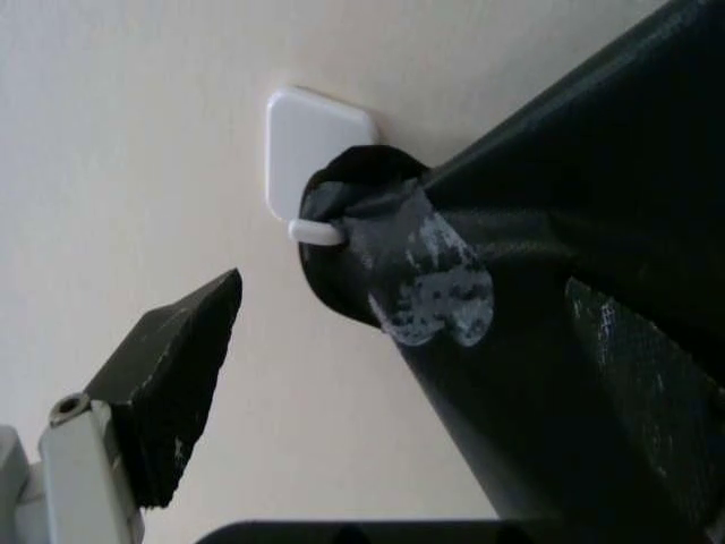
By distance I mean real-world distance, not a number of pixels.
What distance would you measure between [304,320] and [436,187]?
4.78 inches

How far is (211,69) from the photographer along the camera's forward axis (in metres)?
0.161

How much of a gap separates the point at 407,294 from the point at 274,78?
0.089 metres

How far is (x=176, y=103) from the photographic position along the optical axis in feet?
0.568

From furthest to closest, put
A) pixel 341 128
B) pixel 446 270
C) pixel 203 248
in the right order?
1. pixel 203 248
2. pixel 341 128
3. pixel 446 270

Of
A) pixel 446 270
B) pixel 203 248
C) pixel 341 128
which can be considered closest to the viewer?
pixel 446 270

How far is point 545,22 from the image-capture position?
0.409 ft

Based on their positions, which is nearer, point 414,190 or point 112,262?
point 414,190

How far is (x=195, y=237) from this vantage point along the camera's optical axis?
20.9 centimetres

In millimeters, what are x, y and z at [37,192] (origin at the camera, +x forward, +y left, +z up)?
(228, 201, 39)

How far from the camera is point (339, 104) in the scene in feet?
0.505

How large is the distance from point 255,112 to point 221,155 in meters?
0.028

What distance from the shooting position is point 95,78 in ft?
0.589

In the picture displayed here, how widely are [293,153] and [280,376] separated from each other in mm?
132

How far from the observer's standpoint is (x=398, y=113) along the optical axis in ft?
0.497

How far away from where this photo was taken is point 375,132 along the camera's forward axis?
0.155m

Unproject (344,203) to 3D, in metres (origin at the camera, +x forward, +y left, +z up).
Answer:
(0.139, 0.005, 0.020)

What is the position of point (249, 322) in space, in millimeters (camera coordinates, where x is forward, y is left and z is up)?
(233, 69, -23)

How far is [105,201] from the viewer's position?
213 mm

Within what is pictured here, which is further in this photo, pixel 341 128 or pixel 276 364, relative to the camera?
pixel 276 364

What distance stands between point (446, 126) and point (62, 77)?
19.4cm

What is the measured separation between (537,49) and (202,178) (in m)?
0.158

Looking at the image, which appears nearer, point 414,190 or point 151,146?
point 414,190
